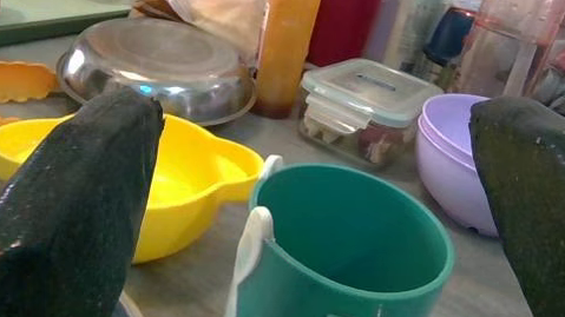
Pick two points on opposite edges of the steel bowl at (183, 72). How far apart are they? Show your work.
Physical size ≈ 16.7 cm
Edge pixels: (68, 50), (253, 86)
Size in pixels = sqrt((253 - 68)^2 + (86 - 50)^2) = 188 px
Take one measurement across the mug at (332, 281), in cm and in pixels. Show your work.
Physical size ≈ 7.2 cm
Edge pixels: (234, 262), (435, 302)
Size in pixels = sqrt((435 - 234)^2 + (302 - 262)^2) = 205 px
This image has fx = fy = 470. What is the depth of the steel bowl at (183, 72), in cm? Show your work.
Distance = focal length * physical size / size in pixels = 470 * 16.7 / 188 = 41.8 cm
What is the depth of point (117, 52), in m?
0.40
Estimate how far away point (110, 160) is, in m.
0.07
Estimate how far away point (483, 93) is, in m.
0.47
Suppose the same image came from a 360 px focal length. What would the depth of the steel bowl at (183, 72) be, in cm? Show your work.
Distance = focal length * physical size / size in pixels = 360 * 16.7 / 188 = 32.0 cm
